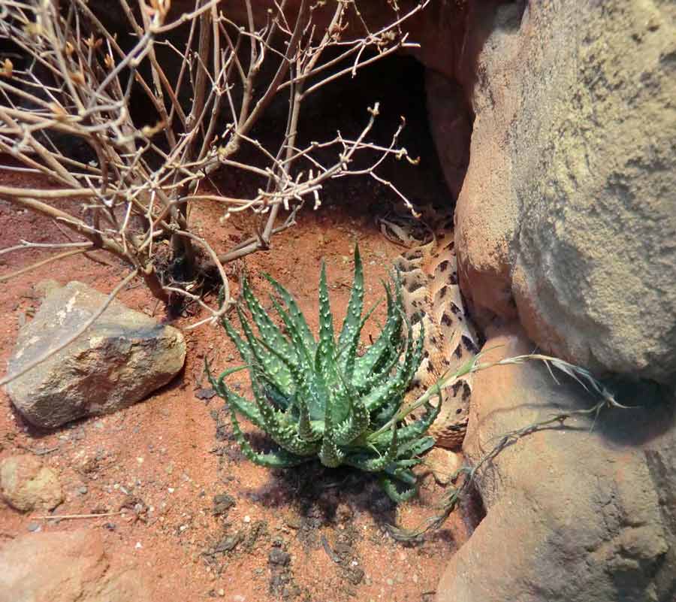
In reality, the large beige rock @ 89,358 is 19.9cm wide.
The width of the aloe plant @ 330,386 is 25.4cm.
